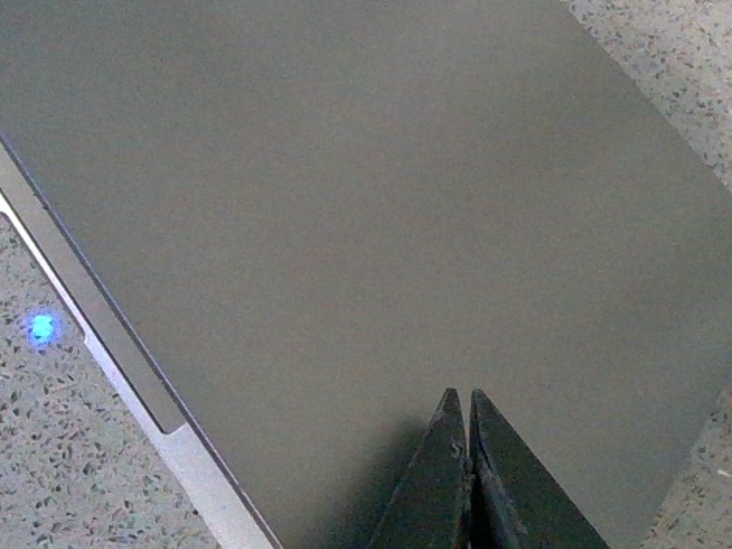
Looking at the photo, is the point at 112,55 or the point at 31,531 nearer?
the point at 112,55

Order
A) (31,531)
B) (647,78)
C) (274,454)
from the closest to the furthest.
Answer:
(274,454)
(31,531)
(647,78)

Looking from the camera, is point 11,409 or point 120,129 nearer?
point 120,129

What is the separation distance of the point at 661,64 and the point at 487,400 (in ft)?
0.717

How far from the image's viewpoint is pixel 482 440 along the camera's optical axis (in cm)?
8.4

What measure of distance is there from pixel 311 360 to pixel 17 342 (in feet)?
0.480

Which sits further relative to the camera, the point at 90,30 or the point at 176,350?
the point at 90,30

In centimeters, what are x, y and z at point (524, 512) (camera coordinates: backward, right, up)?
(-7.1, 1.8, -2.8)

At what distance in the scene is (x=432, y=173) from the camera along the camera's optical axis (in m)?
0.134

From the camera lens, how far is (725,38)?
255 millimetres

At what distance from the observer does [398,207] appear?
0.126 metres

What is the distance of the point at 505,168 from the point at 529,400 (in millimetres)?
57

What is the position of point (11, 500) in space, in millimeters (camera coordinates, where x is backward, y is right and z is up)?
(-195, -109, -69)

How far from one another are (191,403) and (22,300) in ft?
0.478

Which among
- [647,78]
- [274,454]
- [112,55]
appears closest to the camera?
[274,454]

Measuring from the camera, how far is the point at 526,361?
0.125 metres

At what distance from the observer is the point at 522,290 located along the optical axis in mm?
133

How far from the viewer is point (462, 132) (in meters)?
0.145

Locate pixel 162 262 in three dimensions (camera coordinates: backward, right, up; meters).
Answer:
(-0.102, -0.033, 0.002)

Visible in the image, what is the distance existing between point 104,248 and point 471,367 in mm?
68

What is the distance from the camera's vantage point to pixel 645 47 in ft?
0.826

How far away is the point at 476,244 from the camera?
0.431 ft
